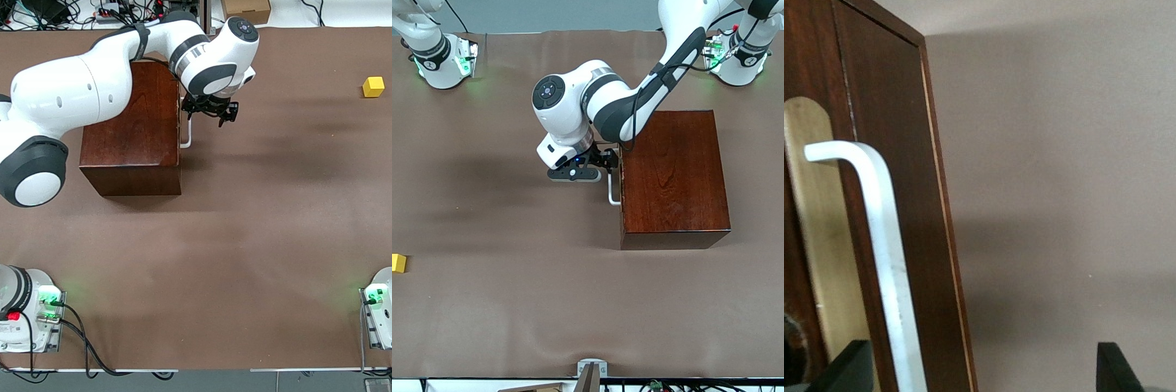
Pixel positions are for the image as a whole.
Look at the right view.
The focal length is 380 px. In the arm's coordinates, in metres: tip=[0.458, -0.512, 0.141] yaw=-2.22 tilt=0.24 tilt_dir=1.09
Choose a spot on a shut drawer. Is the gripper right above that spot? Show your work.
Shut drawer: pixel (805, 273)
Where the gripper would land: (1039, 271)
Offset right in the image ≈ -0.071 m
Offset up in the image ≈ 0.042 m
Image right, in the arm's axes = (cos(yaw), sin(yaw)) = (cos(-2.22), sin(-2.22)) = (-0.605, -0.797)
Image up, in the arm's axes = (-sin(yaw), cos(yaw)) = (0.797, -0.605)
Move = offset right × image right + offset up × image up = -0.071 × (-0.605, -0.797) + 0.042 × (0.797, -0.605) = (0.076, 0.031) m
Goal = tip + move = (0.458, -0.512) + (0.076, 0.031) = (0.534, -0.481) m
Length of the move = √(0.076² + 0.031²) = 0.082 m
Lined up (within 0.02 m)? 0.082 ≥ 0.02, so no
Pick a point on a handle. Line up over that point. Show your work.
Handle: pixel (891, 273)
Where the gripper would land: (1039, 271)
Offset right in the image ≈ -0.039 m
Offset up in the image ≈ 0.040 m
Image right, in the arm's axes = (cos(yaw), sin(yaw)) = (cos(-2.22), sin(-2.22)) = (-0.605, -0.797)
Image up, in the arm's axes = (-sin(yaw), cos(yaw)) = (0.797, -0.605)
Move = offset right × image right + offset up × image up = -0.039 × (-0.605, -0.797) + 0.040 × (0.797, -0.605) = (0.055, 0.007) m
Goal = tip + move = (0.458, -0.512) + (0.055, 0.007) = (0.513, -0.505) m
Length of the move = √(0.055² + 0.007²) = 0.055 m
Lined up before moving (within 0.02 m)? 0.055 ≥ 0.02, so no
